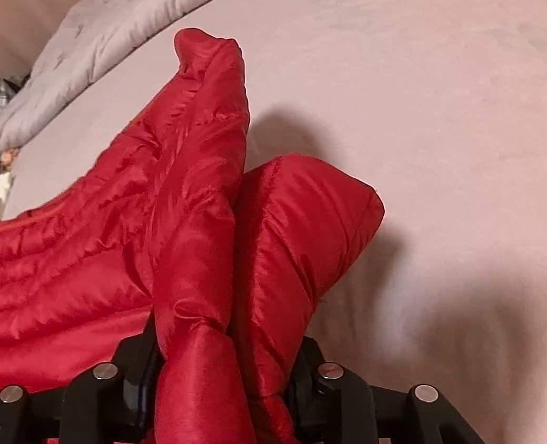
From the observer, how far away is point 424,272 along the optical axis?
0.167 meters

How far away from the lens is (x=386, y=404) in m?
0.071

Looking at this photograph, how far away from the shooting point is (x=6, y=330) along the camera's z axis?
6.38 inches

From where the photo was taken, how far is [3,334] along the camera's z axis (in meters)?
0.162

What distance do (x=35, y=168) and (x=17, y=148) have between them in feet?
1.112

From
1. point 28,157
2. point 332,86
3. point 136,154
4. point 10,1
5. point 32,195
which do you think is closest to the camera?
point 136,154

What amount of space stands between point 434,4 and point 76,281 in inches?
16.05

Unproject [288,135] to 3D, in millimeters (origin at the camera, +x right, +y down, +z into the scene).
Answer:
(14, -71, 264)

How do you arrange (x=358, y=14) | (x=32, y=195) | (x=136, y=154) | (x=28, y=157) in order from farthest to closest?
(x=28, y=157) → (x=32, y=195) → (x=358, y=14) → (x=136, y=154)

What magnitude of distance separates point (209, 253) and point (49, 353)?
132mm

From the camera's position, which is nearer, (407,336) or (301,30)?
(407,336)

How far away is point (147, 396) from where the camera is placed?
0.066 meters

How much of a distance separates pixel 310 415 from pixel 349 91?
252 mm

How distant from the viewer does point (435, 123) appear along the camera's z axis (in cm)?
20.5

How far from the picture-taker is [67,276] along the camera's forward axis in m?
0.157

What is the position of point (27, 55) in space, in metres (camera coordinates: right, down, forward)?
(-1.192, -0.867, 1.120)

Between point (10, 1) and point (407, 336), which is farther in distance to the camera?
point (10, 1)

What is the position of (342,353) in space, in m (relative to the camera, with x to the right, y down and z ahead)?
(0.040, 0.071, 0.167)

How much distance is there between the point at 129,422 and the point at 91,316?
0.104 m

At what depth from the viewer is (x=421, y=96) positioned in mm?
221

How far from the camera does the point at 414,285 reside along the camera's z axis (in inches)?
6.55

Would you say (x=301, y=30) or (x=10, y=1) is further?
(x=10, y=1)

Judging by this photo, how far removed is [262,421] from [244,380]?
0.038ft
